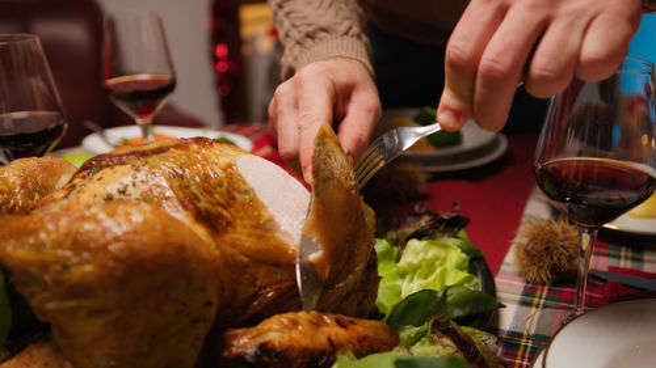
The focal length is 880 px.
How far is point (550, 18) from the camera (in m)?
0.705
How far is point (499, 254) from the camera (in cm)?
98.5
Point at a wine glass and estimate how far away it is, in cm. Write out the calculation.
Position in the image: (138, 66)
Endpoints: (131, 12), (146, 140)
Apparent size = √((146 − 131)² + (140 − 12)²) = 129 px
Actual size ≈ 18.5 cm
Distance from the camera = focal length × actual size / apparent size = 880 × 18.5 / 129 = 126.2 cm
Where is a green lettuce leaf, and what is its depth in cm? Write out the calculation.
Position in the image: (420, 269)
Endpoints: (381, 279), (467, 257)
Apparent size = √((467 − 381)² + (279 − 257)²) = 89 px
Actual size ≈ 9.0 cm
Distance from the camera = focal length × actual size / apparent size = 880 × 9.0 / 89 = 89.0 cm
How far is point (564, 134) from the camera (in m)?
0.825
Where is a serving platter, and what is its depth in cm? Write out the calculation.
Position in the image: (135, 131)
Endpoints: (83, 139), (247, 138)
Apparent size = √((247 − 83)² + (139 − 138)²) = 164 px
Actual size ≈ 24.6 cm
Distance from the camera = focal length × actual size / apparent size = 880 × 24.6 / 164 = 132.0 cm
